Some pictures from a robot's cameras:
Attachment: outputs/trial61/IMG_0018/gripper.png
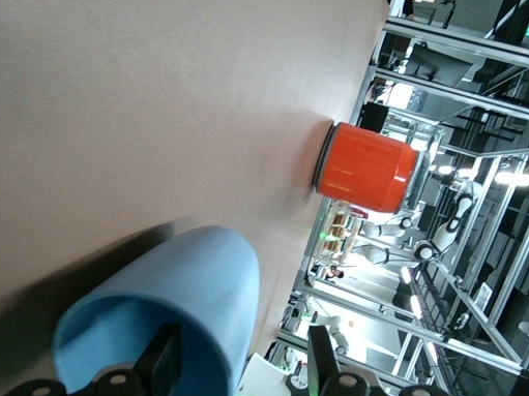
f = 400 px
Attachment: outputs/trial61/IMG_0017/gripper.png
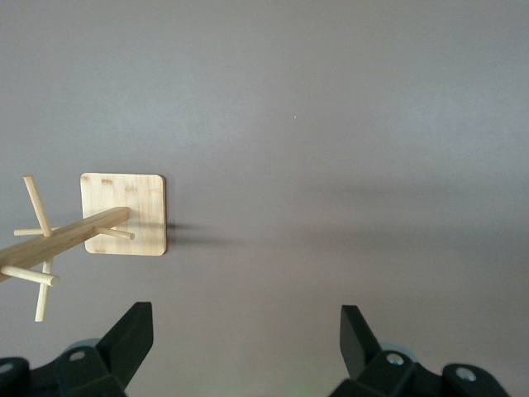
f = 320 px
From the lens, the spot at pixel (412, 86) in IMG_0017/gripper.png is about 578 millimetres away.
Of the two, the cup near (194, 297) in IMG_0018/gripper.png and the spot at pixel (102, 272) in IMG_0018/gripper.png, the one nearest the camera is the cup near (194, 297) in IMG_0018/gripper.png.
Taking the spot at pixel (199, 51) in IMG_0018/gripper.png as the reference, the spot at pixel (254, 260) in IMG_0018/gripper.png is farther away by 35 millimetres.
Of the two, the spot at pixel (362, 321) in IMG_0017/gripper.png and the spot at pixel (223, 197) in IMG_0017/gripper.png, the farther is the spot at pixel (223, 197) in IMG_0017/gripper.png.
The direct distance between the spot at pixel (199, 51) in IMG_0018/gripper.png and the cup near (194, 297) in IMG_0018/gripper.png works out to 125 millimetres.
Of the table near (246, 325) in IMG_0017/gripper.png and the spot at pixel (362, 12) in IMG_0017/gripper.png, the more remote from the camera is the table near (246, 325) in IMG_0017/gripper.png.
